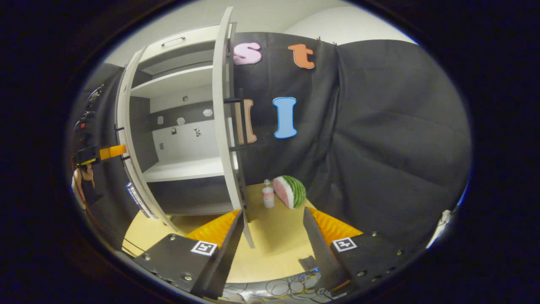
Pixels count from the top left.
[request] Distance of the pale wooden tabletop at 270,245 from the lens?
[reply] The depth is 9.5 inches.
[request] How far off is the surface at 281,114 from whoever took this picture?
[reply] About 17.6 inches.
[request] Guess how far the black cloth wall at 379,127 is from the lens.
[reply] It's 11.9 inches away.
